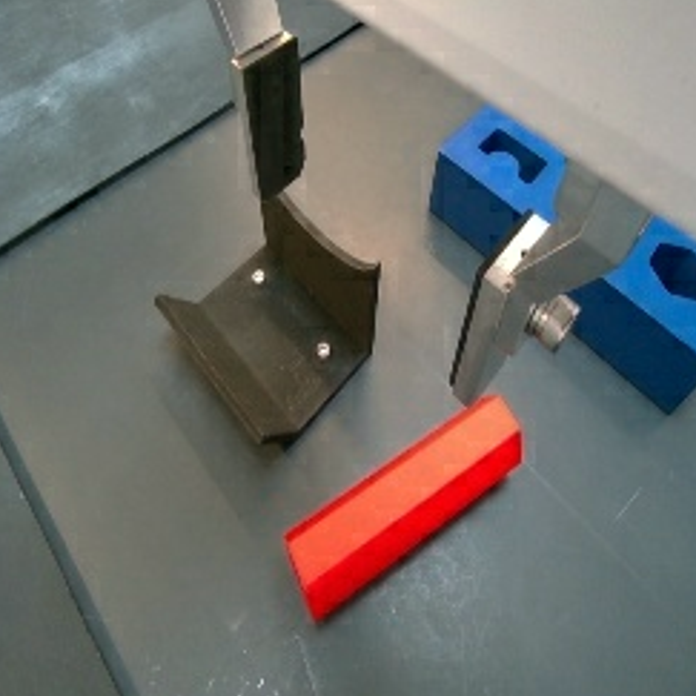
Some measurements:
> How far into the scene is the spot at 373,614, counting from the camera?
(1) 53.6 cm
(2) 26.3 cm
2
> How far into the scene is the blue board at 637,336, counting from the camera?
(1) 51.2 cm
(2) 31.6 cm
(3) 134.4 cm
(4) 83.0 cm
2
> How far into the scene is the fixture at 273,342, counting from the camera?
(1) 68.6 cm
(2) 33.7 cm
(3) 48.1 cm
2
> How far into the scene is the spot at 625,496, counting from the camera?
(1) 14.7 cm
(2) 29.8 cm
2
